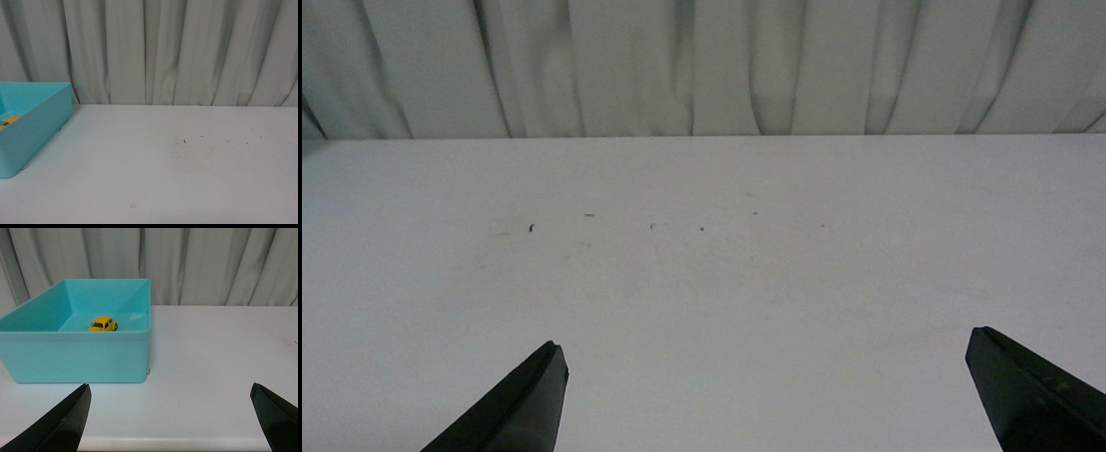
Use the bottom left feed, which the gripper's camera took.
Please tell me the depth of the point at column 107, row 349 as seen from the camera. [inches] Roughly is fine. roughly 12 inches
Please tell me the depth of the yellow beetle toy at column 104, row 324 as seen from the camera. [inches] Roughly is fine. roughly 19 inches
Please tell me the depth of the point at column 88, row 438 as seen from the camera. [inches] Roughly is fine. roughly 10 inches
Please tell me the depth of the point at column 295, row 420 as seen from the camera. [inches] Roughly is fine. roughly 3 inches
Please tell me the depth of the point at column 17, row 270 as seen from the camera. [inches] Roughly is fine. roughly 24 inches
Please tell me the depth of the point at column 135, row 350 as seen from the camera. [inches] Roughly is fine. roughly 12 inches
